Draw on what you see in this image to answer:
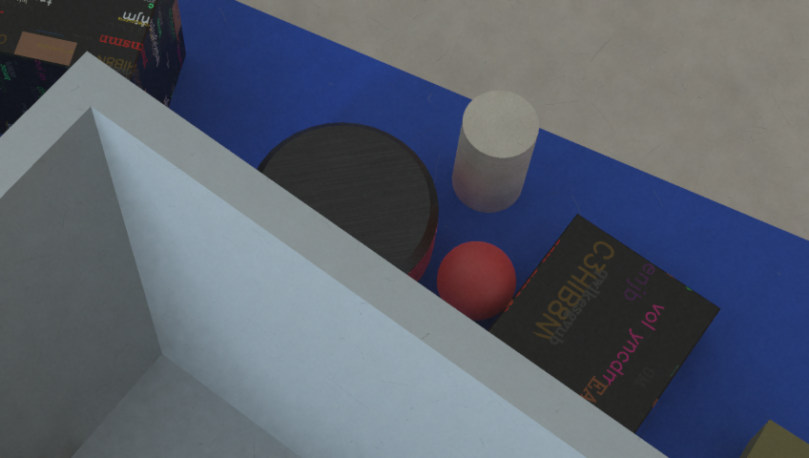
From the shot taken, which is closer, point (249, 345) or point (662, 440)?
point (249, 345)

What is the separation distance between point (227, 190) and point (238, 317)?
0.312 feet

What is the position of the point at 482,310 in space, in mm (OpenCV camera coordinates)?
(34, 35, 621)

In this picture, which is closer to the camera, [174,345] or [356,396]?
[356,396]

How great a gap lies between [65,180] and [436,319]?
128mm

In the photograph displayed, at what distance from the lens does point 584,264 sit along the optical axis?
0.627 meters

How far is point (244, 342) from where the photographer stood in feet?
1.722

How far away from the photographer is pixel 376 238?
24.42 inches

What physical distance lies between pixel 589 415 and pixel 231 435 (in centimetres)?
25.2

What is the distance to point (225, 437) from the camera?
0.612 m

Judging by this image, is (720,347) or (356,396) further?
(720,347)

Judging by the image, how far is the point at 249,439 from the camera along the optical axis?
612 millimetres

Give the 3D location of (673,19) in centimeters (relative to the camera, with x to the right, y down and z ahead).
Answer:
(31.5, -24.5, 167.3)

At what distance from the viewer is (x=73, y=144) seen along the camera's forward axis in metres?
0.435

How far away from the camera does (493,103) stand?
629 millimetres

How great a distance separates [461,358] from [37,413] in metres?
0.211

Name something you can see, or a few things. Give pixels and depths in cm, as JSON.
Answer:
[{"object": "ball", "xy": [476, 280], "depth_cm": 61.6}, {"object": "cylinder", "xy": [494, 151], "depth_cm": 61.9}]

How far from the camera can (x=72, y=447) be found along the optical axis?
598mm
